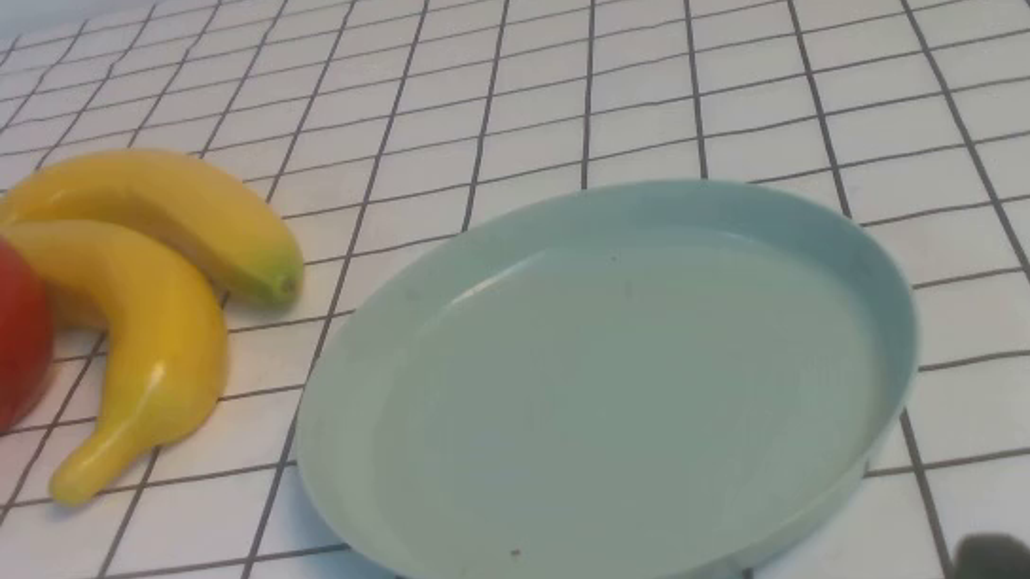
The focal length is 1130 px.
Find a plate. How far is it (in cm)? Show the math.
Position in the image: (620, 390)
Endpoints: (304, 476), (915, 323)
Span in pixels = √((915 - 304)² + (476 - 323)²) = 630 px
Physical span ≈ 17.9 cm
Distance from the camera = focal length × physical span / span in pixels = 1130 × 17.9 / 630 = 32.1 cm
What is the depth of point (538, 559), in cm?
29.9
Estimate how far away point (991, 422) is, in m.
0.307
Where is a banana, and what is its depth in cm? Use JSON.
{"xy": [99, 267], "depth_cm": 40.7}
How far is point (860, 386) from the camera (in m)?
0.321
